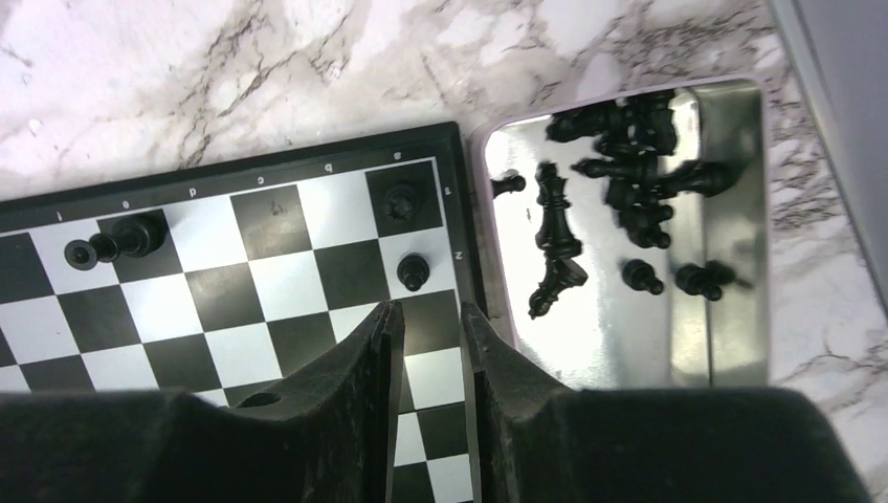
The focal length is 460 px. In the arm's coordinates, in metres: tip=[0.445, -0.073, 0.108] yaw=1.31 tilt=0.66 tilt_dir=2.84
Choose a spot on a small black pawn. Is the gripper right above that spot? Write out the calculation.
Small black pawn: at (639, 277)
Going straight down, the gripper lands at: (432, 262)
Offset right in the image ~ 0.107 m
Offset up in the image ~ -0.013 m
Image right, in the arm's axes = (cos(yaw), sin(yaw)) = (cos(1.31), sin(1.31)) = (0.258, 0.966)
Image up, in the arm's axes = (-sin(yaw), cos(yaw)) = (-0.966, 0.258)
Move = offset right * image right + offset up * image up = 0.107 * (0.258, 0.966) + (-0.013) * (-0.966, 0.258) = (0.040, 0.100) m
Goal = tip + move = (0.445, -0.073) + (0.040, 0.100) = (0.485, 0.027) m
Length of the move = sqrt(0.040**2 + 0.100**2) = 0.108 m
Lined up (within 0.02 m)? 0.108 >= 0.02, so no
